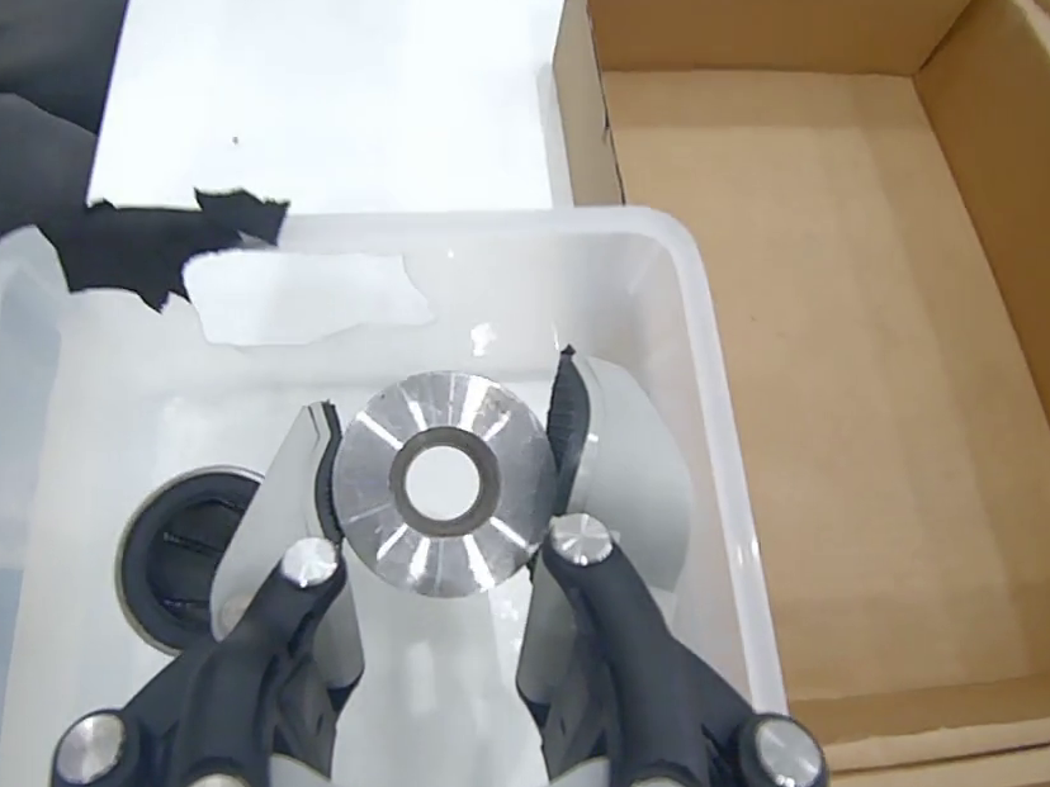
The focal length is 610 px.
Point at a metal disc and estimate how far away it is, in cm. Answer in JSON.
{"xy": [378, 492], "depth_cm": 11.1}
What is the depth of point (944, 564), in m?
0.234
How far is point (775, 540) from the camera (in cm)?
23.6
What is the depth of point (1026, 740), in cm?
15.4
